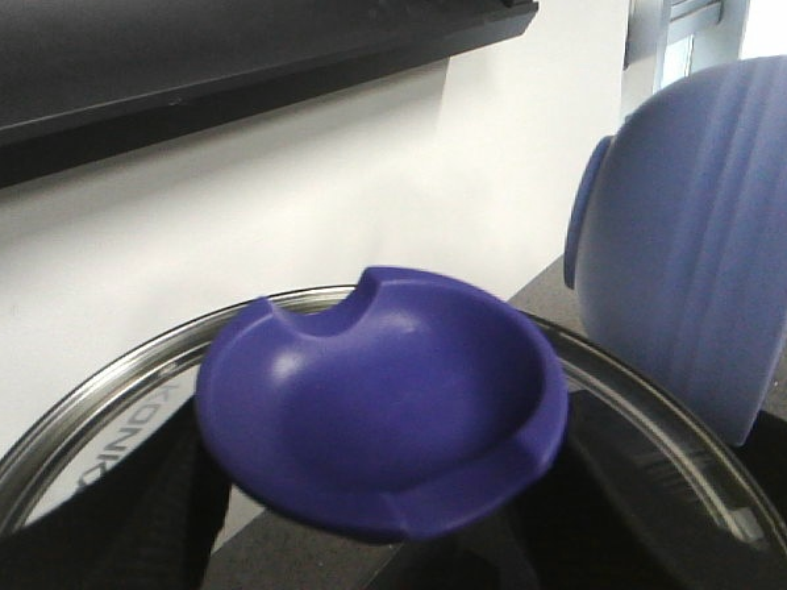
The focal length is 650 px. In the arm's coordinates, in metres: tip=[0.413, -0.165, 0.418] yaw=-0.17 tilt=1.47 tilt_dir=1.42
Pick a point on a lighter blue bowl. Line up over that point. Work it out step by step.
Lighter blue bowl: at (695, 246)
Going straight down, the gripper lands at: (377, 432)
Offset right in the image ≈ 0.102 m
Offset up in the image ≈ 0.099 m
Image right, in the arm's axes = (cos(yaw), sin(yaw)) = (cos(-0.17), sin(-0.17)) = (0.986, -0.169)
Image up, in the arm's axes = (-sin(yaw), cos(yaw)) = (0.169, 0.986)
Move = offset right × image right + offset up × image up = 0.102 × (0.986, -0.169) + 0.099 × (0.169, 0.986) = (0.117, 0.080) m
Target = tip + move = (0.413, -0.165) + (0.117, 0.080) = (0.530, -0.085) m
Distance to move = √(0.117² + 0.080²) = 0.142 m
Already lined up (within 0.02 m)? 0.142 ≥ 0.02, so no
